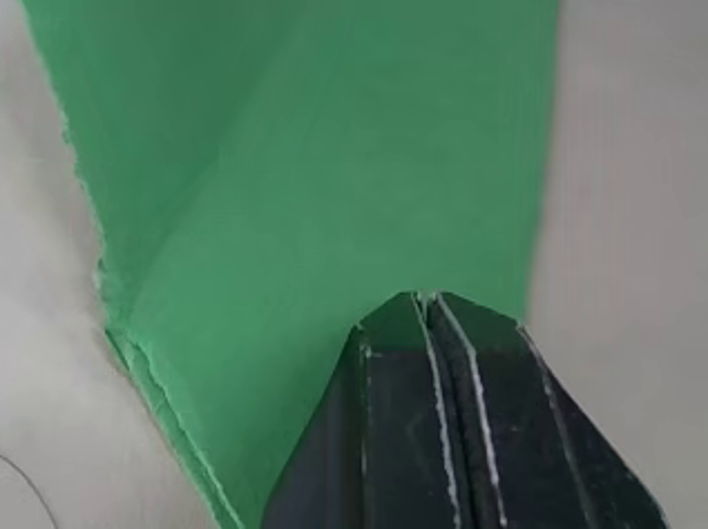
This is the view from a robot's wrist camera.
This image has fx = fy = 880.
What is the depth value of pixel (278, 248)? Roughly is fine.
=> I'd say 11 centimetres.
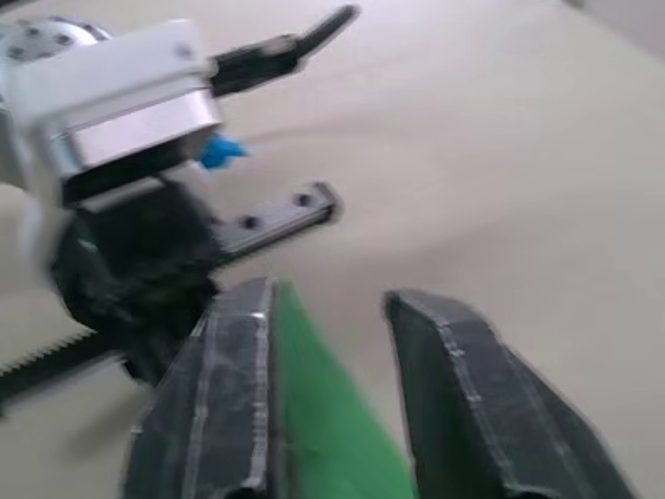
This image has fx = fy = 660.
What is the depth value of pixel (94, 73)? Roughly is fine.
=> I'd say 17 centimetres.
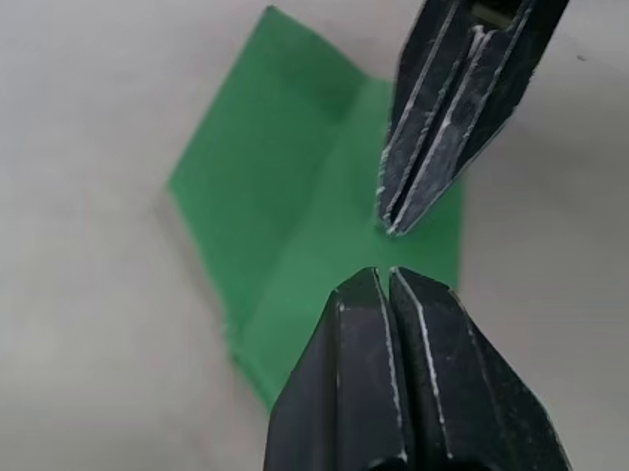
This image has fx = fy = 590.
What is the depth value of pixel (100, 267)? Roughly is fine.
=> I'd say 14 centimetres.
